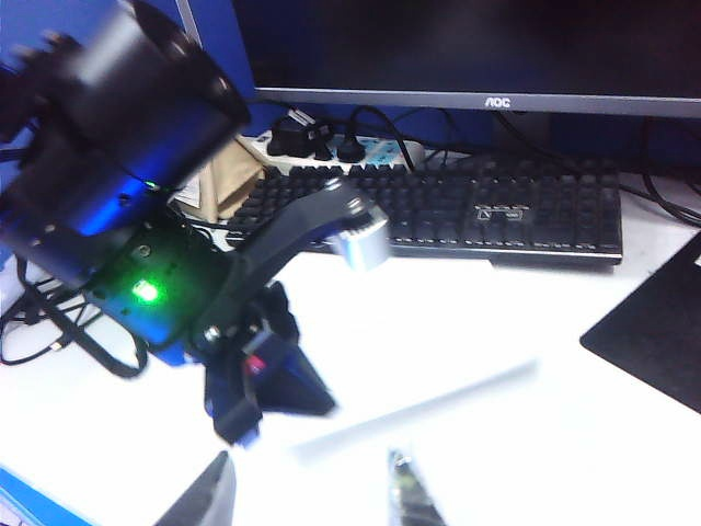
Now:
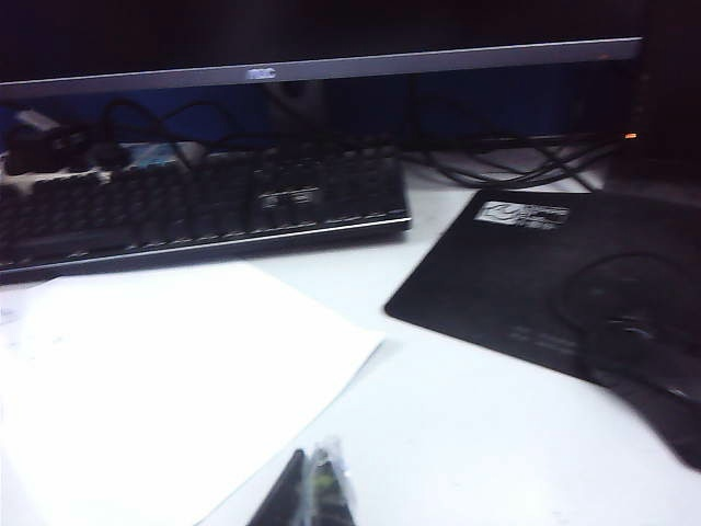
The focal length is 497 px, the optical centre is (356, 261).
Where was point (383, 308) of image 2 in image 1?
[579, 339]
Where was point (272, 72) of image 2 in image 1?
[507, 102]
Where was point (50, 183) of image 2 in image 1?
[304, 170]
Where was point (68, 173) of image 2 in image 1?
[314, 161]
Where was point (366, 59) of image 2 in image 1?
[605, 98]
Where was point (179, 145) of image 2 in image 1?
[403, 143]
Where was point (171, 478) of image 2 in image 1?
[388, 438]
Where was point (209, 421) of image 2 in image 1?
[418, 402]
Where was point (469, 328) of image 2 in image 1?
[665, 378]
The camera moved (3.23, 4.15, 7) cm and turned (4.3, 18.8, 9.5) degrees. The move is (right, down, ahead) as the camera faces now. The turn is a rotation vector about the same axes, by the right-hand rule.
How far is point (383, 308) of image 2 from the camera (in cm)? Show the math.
In image 1: (579, 339)
Lens distortion: small
With the camera's turn undone = (579, 339) rotated by (-4.3, -18.8, -9.5) degrees = (416, 347)
Parallax in y = 347 − 308 = 39 px
Pixels from centre = 347 − 261 = 86 px
Depth = (focal length × move down − pixels from centre × move ahead) ÷ parallax = (497 × 4.15 − 86 × 7) ÷ 39 = (2062.55 − 602) ÷ 39 = 1460.55 ÷ 39 = 37.4 cm
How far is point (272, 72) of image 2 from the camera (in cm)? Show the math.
In image 1: (507, 102)
Lens distortion: small
With the camera's turn undone = (507, 102) rotated by (-4.3, -18.8, -9.5) degrees = (315, 139)
Parallax in y = 139 − 72 = 67 px
Pixels from centre = 139 − 261 = -122 px
Depth = (focal length × move down − pixels from centre × move ahead) ÷ parallax = (497 × 4.15 − (-122) × 7) ÷ 67 = (2062.55 − (-854)) ÷ 67 = 2916.55 ÷ 67 = 43.5 cm
